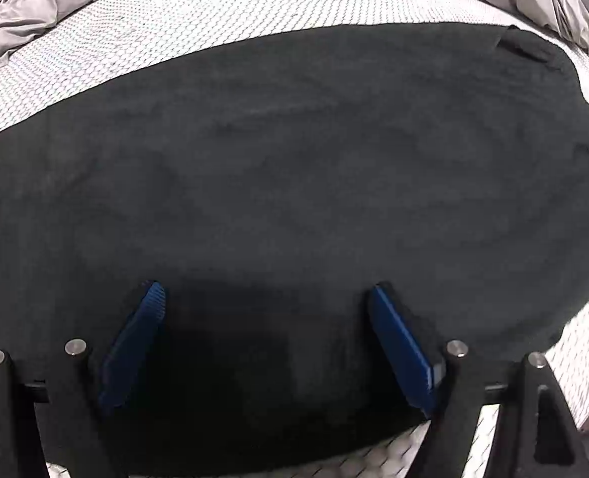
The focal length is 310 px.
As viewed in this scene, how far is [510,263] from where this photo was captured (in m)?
0.149

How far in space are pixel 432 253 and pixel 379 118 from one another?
0.096 m

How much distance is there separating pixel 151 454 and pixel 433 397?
115mm

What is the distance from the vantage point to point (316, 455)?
0.362ft

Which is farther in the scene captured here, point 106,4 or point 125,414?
point 106,4

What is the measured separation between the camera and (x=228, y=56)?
199 mm

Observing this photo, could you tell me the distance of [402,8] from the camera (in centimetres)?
32.3

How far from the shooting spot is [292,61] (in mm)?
198

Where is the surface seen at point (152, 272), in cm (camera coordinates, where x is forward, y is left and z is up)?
(13.9, 6.9, -1.8)

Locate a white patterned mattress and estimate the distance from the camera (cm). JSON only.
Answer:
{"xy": [174, 11], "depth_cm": 28.9}

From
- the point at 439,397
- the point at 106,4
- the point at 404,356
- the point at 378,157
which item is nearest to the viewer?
the point at 439,397

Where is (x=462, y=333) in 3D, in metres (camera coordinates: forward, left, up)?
(0.133, -0.084, -0.049)

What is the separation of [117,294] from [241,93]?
14.9 centimetres

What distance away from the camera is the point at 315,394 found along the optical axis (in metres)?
0.124

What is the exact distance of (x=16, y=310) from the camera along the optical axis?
11.8 cm

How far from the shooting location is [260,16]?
0.273m

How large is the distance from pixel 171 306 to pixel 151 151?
97 millimetres

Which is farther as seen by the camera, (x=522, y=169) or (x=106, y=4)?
(x=106, y=4)
